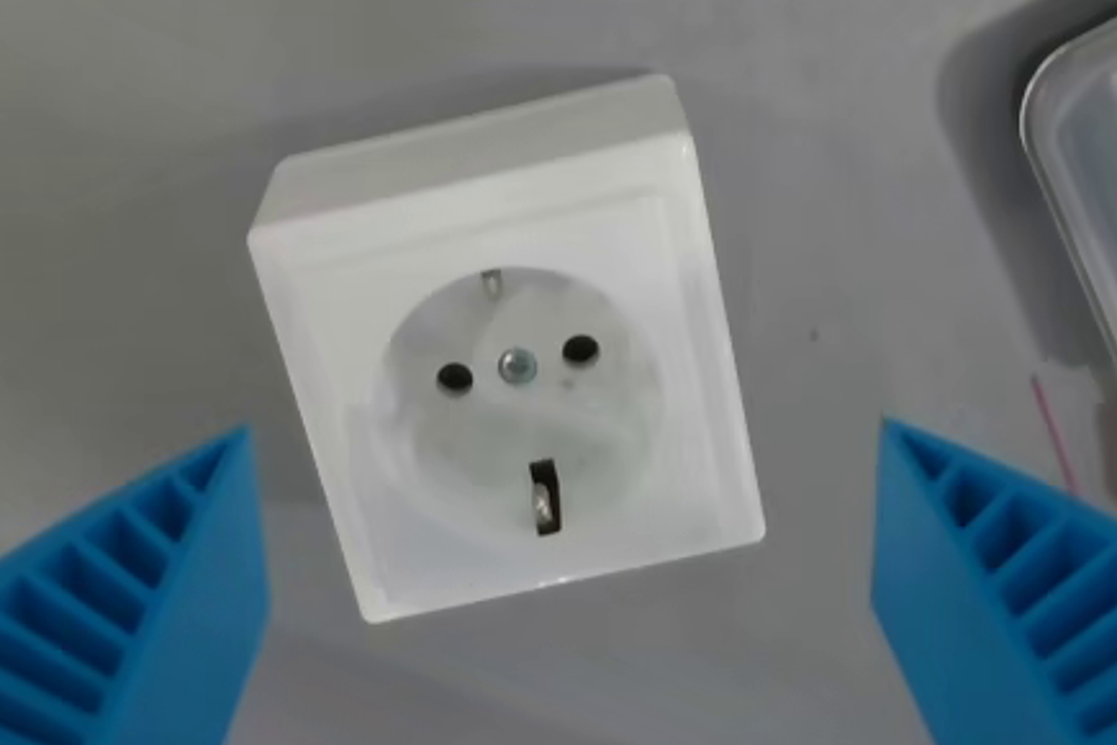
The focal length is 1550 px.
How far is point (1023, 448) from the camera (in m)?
0.267
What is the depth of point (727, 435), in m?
0.211
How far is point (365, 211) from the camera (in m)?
0.202
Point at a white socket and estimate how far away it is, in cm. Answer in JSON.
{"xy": [522, 250], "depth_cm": 20.1}
